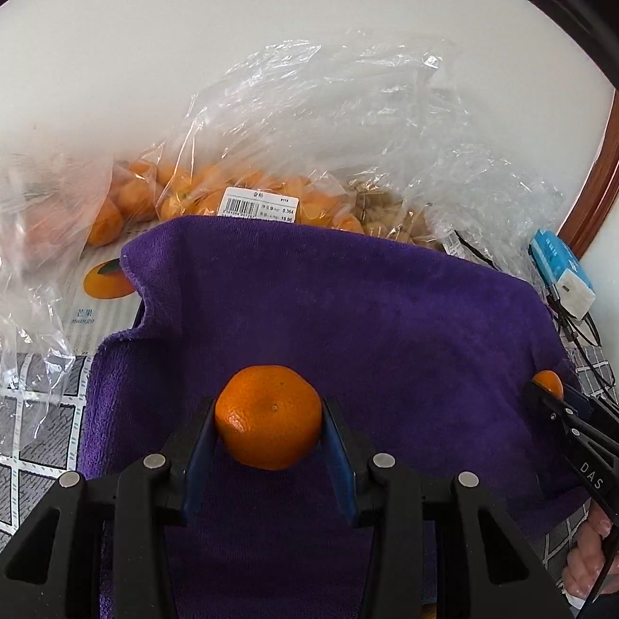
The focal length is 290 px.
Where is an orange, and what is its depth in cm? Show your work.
Pixel: (268, 417)
Opposite edges: (214, 418), (321, 418)
Size in pixels = 321 - 214 = 107 px
True size: about 3.9 cm
Distance = focal length * true size / size in pixels = 290 * 3.9 / 107 = 10.6 cm
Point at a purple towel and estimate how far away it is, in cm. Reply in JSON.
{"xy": [427, 344], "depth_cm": 17.6}
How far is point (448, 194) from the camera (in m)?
0.225
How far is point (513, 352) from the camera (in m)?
0.185
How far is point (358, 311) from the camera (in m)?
0.183
